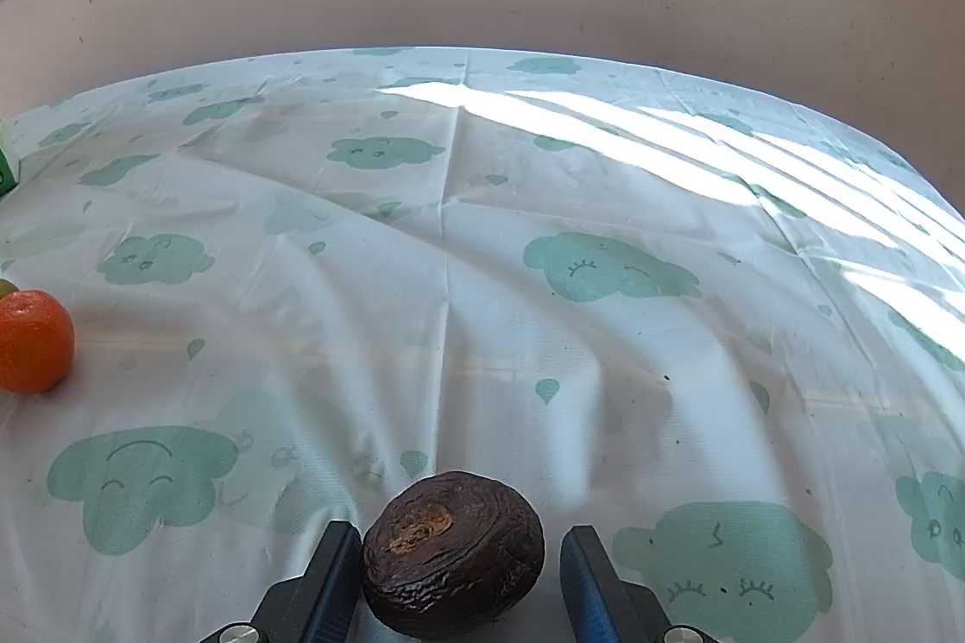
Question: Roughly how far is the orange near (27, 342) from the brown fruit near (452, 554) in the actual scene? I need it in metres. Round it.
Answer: 0.16 metres

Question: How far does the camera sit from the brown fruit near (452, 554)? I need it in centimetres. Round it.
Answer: 10 centimetres

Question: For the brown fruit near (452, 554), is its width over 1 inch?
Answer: Yep

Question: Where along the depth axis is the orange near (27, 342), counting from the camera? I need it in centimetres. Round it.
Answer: 14 centimetres

